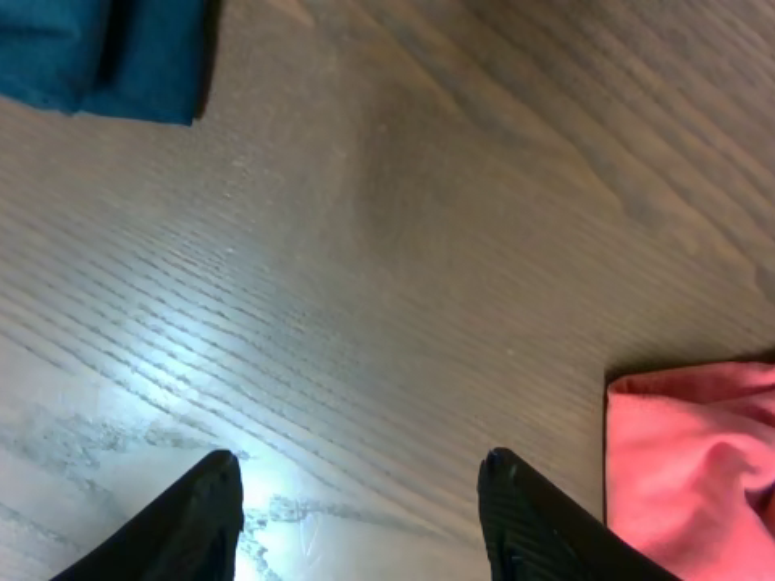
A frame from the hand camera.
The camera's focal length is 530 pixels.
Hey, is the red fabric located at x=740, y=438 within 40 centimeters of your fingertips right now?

Yep

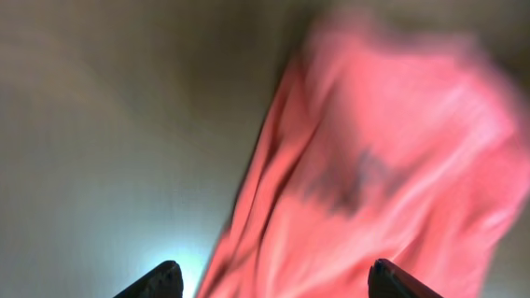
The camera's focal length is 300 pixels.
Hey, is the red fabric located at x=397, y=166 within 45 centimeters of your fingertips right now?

Yep

